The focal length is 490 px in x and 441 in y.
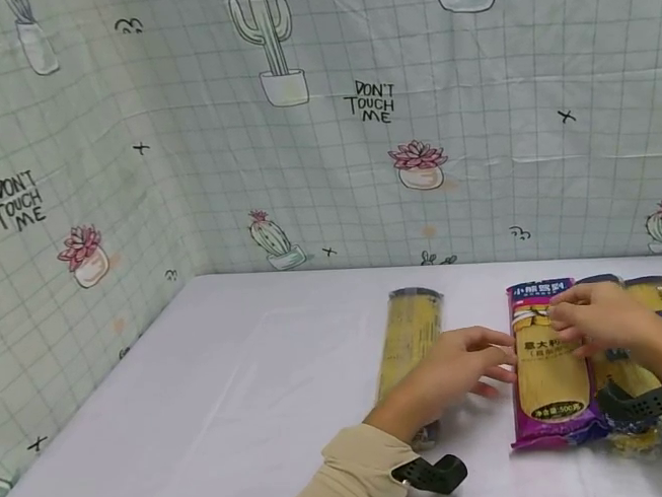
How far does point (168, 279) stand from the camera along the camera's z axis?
2.662 ft

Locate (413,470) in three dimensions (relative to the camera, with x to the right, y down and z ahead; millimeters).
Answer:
(69, 209, 408)

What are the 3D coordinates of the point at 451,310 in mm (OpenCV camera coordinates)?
(173, 99, 693)

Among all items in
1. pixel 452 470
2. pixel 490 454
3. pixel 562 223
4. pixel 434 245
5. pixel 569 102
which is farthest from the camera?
pixel 434 245

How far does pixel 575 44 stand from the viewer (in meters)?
0.549

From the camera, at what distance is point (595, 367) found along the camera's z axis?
50.4 cm

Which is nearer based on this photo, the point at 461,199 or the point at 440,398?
the point at 440,398

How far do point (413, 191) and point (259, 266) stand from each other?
310mm

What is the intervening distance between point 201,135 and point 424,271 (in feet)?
1.324

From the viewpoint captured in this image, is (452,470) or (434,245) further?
(434,245)

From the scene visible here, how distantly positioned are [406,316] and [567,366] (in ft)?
0.703

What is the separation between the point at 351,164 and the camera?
723 mm

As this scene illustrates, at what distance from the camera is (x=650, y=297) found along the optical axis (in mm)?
578

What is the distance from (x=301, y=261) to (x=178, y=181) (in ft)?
0.757

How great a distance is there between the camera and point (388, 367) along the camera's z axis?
57.2 cm

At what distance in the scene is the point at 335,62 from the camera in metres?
0.641

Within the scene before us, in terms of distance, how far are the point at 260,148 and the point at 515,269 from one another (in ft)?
1.427

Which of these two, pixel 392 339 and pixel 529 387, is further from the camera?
pixel 392 339

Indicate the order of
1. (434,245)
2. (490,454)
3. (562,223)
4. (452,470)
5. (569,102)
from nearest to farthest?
(452,470)
(490,454)
(569,102)
(562,223)
(434,245)

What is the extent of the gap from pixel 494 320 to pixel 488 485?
26.6cm

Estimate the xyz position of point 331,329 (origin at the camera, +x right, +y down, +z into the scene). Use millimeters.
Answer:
(1, 127, 702)

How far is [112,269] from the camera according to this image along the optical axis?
2.232ft

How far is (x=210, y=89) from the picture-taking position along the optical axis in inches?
28.24
